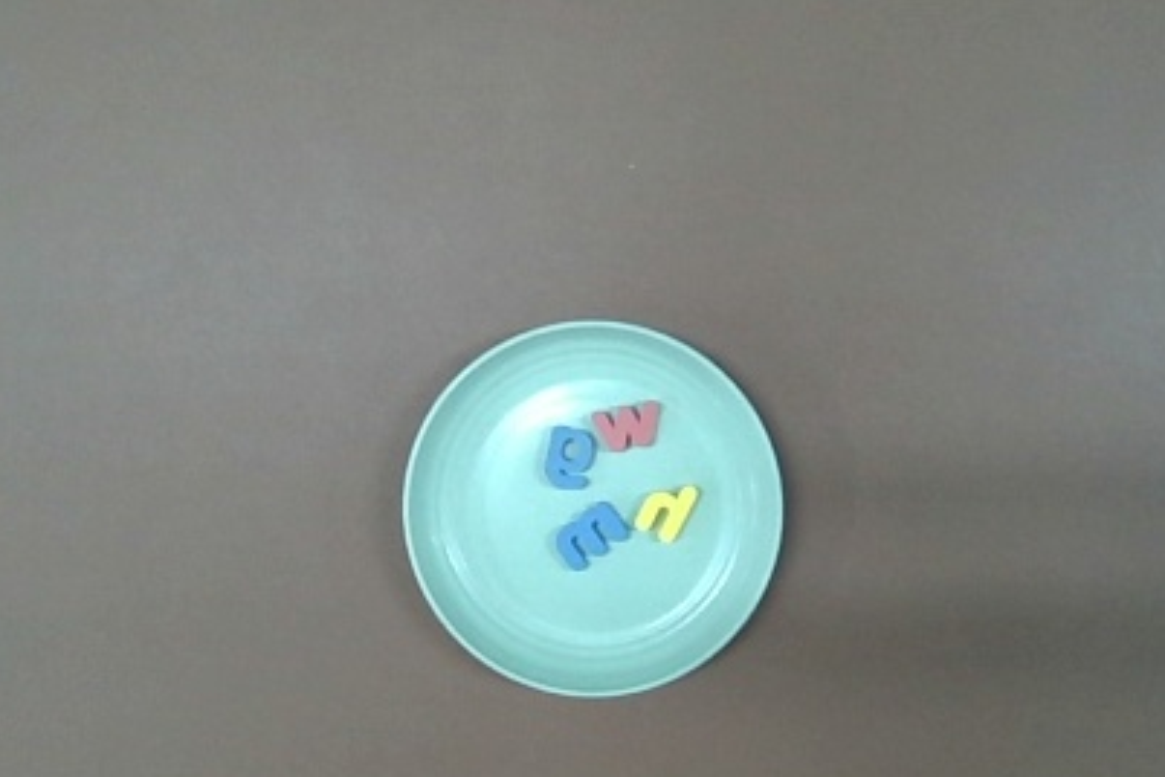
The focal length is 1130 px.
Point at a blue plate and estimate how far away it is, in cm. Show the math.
Pixel: (589, 474)
Opposite edges: (404, 510), (781, 510)
Size in the image = 781 - 404 = 377 px
Actual size ≈ 19.9 cm
Depth = focal length * actual size / size in the image = 1130 * 19.9 / 377 = 59.6 cm
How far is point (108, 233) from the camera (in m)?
0.61
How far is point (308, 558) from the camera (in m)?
0.62
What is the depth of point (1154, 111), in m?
0.59
